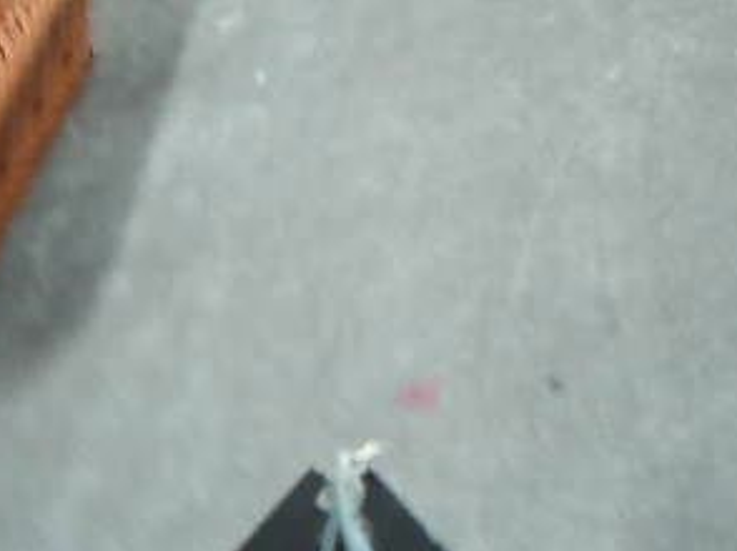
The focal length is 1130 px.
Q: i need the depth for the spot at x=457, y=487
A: Around 27.3cm.
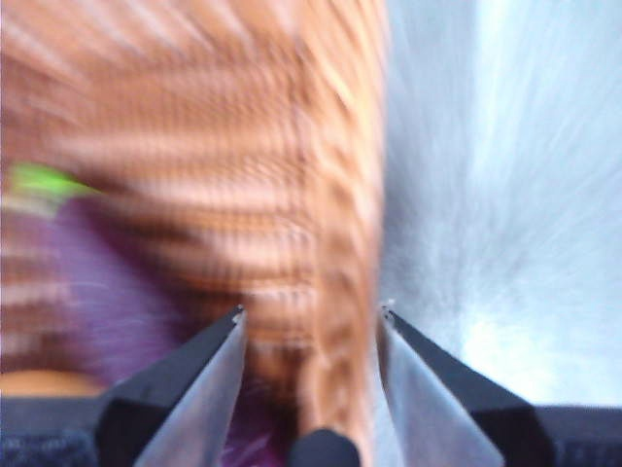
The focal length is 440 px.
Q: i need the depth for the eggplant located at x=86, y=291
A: Around 15.9cm.
